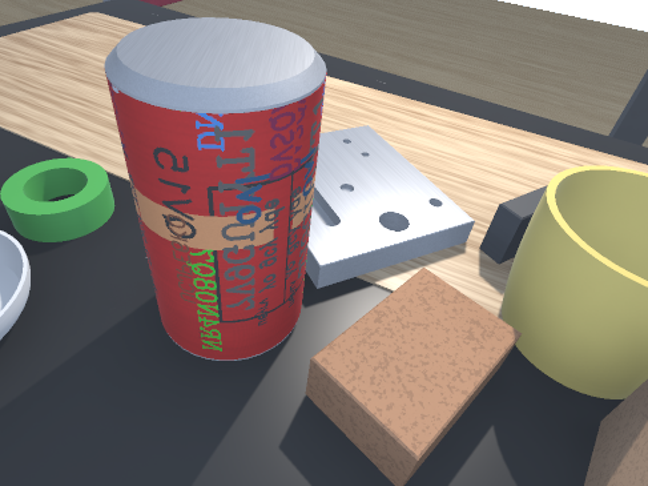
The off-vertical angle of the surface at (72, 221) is 0 degrees.
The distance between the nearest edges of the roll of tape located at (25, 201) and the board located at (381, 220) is 8.3cm.
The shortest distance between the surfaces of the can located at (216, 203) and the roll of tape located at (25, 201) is 6.2cm.
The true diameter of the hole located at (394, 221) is 1.7cm.
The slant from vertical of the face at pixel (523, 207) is 90 degrees.
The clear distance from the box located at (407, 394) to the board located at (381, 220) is 2.5cm.
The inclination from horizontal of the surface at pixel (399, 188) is 0 degrees.
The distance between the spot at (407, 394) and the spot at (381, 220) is 11.5cm.
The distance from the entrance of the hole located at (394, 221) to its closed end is 1.2cm.
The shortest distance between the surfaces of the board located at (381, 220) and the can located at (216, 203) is 0.9cm.
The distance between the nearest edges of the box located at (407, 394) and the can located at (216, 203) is 2.3cm.
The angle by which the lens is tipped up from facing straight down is 47 degrees.
